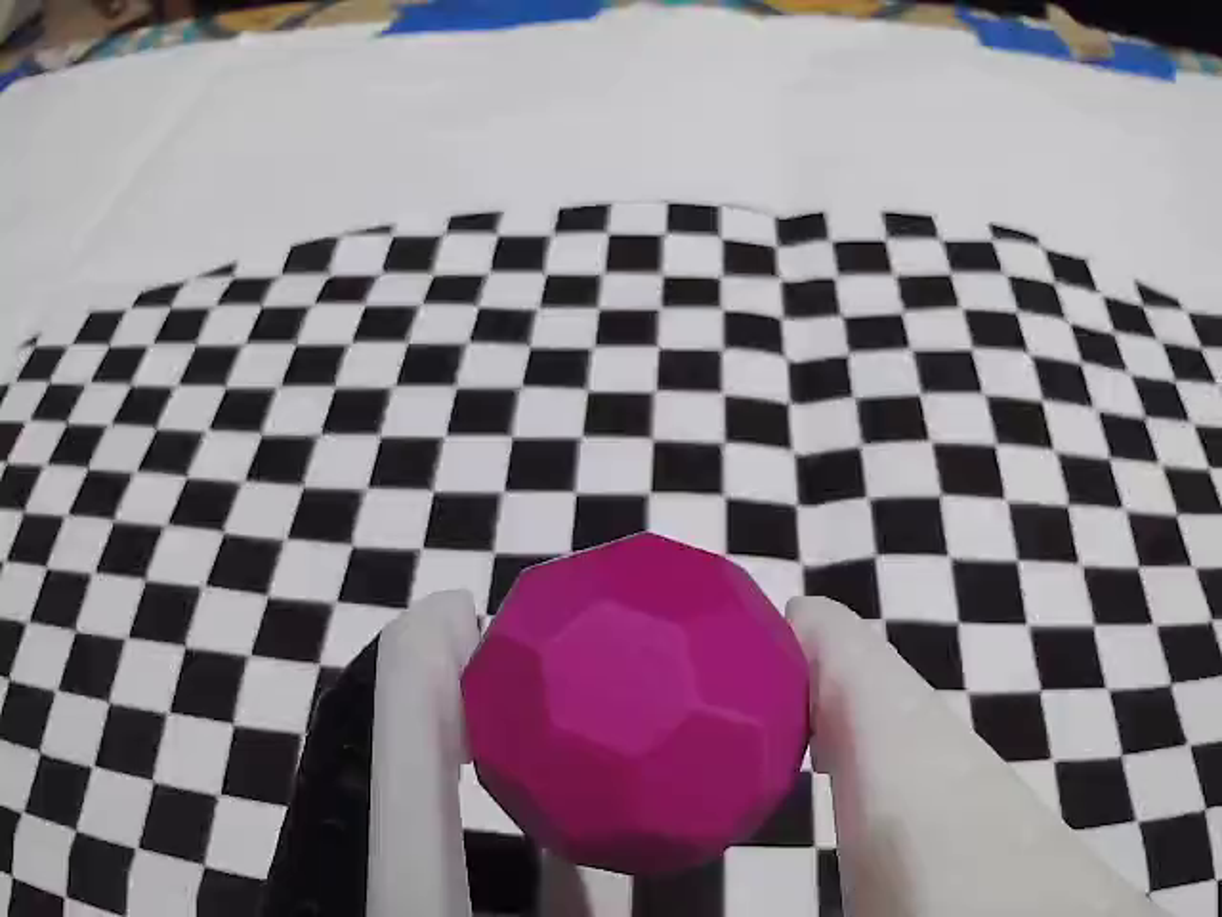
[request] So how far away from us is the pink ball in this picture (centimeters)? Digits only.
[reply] 10
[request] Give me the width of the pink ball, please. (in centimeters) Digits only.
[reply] 4
